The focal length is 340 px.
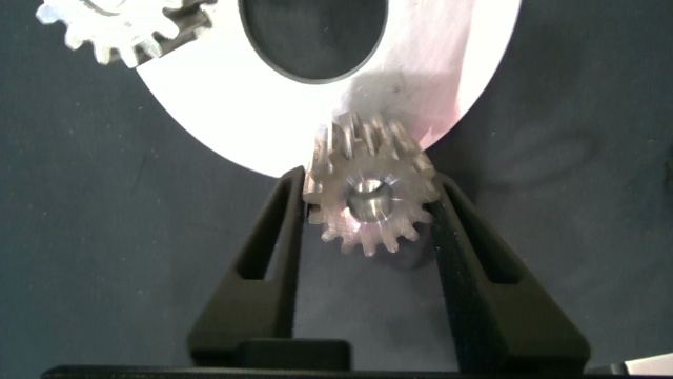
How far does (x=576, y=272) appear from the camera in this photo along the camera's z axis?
0.648 ft

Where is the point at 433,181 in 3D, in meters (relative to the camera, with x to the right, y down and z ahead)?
(0.032, -0.002, 0.114)

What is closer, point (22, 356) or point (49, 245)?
point (49, 245)

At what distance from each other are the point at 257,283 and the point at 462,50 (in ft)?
0.361

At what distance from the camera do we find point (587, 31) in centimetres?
12.7

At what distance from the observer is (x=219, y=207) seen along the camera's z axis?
17.2cm

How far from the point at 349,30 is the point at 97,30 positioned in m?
0.079

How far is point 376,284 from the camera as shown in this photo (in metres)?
0.203

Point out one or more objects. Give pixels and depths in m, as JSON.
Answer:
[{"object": "smaller gear", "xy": [370, 200], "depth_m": 0.113}, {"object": "round silver plate", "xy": [442, 63], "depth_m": 0.129}]

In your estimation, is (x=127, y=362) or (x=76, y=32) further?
(x=127, y=362)

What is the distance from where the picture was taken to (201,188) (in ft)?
0.543

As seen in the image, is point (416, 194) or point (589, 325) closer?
point (416, 194)

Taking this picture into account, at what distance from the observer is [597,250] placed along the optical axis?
0.188 meters

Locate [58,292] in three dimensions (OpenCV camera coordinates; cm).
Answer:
(-17.0, 6.3, 20.7)

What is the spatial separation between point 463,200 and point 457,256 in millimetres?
21

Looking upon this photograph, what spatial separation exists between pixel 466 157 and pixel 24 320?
29.1 centimetres

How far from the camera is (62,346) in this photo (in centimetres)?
23.8

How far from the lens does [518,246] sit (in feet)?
0.615
